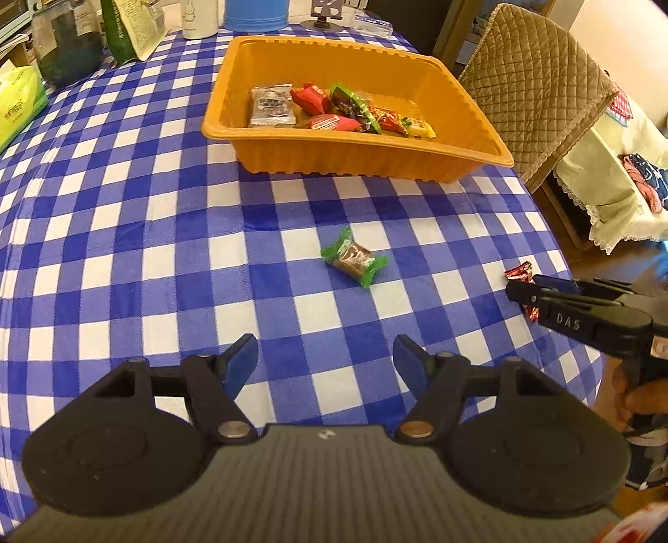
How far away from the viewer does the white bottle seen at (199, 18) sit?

14.7 inches

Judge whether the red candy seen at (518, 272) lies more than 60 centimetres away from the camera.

no

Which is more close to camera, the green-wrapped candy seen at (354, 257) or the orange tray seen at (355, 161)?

the green-wrapped candy

